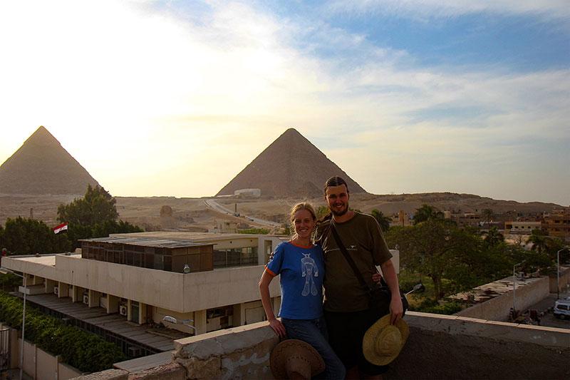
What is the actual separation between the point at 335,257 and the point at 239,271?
1326 centimetres

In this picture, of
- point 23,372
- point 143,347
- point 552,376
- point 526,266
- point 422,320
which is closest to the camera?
point 552,376

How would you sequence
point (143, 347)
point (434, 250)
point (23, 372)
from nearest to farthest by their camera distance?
point (143, 347) < point (23, 372) < point (434, 250)

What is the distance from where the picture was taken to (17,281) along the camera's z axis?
26.9 meters

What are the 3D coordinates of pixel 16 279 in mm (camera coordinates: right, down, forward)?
(-17178, 5749, 27016)

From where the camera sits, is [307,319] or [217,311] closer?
[307,319]

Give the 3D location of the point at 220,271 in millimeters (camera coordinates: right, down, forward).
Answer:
(-2359, 2972, 15438)

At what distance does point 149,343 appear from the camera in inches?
566

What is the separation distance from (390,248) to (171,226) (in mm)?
52665

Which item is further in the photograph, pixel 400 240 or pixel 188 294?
pixel 400 240

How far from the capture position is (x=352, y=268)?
3217 mm

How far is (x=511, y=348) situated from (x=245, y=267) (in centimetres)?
1373

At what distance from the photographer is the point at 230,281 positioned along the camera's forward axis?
15797mm

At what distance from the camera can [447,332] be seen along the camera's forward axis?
341 centimetres

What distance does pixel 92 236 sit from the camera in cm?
3656

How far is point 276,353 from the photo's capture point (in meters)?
3.17

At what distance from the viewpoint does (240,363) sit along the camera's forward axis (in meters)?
3.21

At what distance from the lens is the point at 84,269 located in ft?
64.2

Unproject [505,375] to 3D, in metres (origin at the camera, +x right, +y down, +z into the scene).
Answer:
(1.64, 1.37, 3.13)

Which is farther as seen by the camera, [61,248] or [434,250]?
[61,248]

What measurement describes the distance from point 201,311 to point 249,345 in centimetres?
1302

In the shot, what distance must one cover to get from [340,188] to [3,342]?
21.2 m

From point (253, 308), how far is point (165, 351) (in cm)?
465
